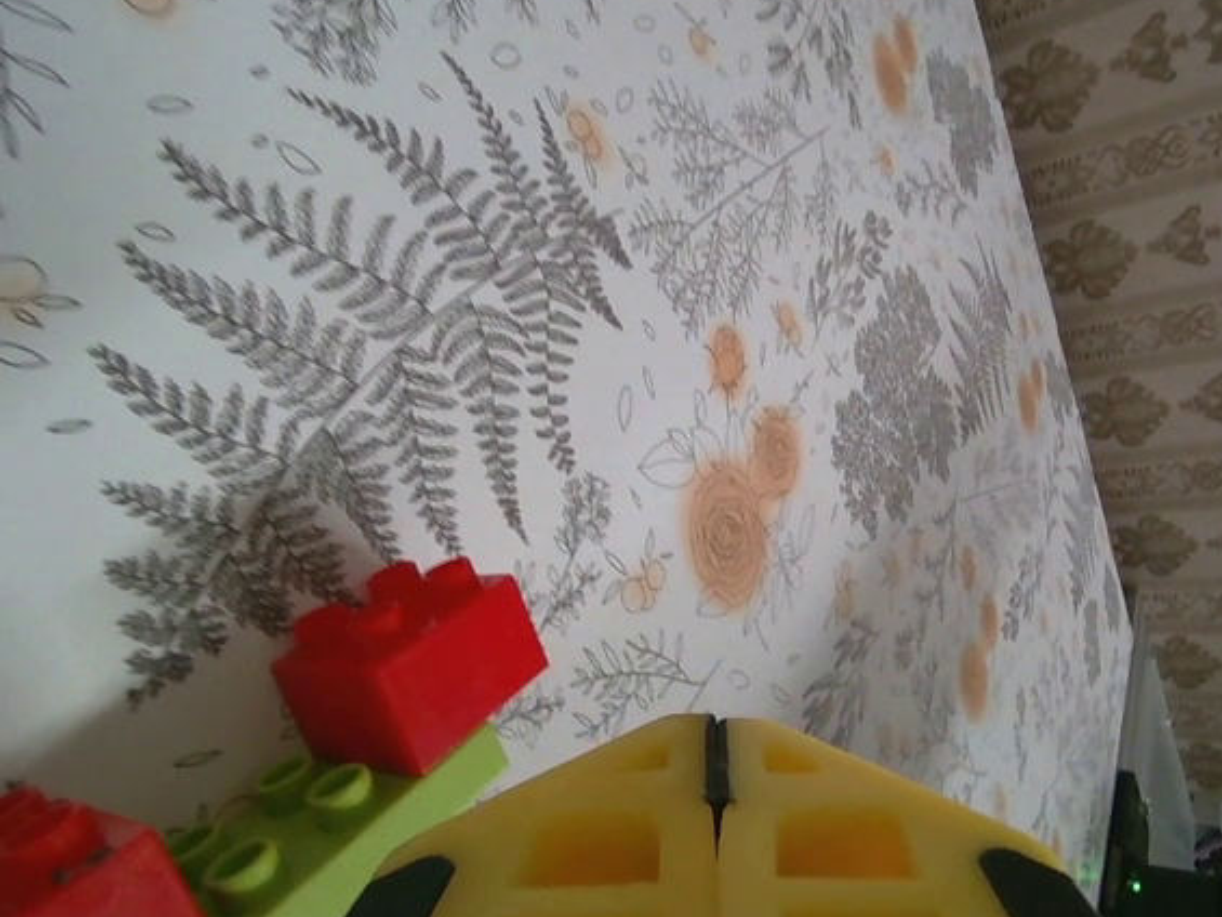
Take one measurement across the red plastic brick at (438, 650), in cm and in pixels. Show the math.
Real span ≈ 4.3 cm
Endpoints: (302, 731), (522, 602)
Apparent span = √((522 - 302)² + (731 - 602)²) = 255 px
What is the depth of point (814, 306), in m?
0.325
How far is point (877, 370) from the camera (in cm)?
36.7
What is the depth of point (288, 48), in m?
0.160
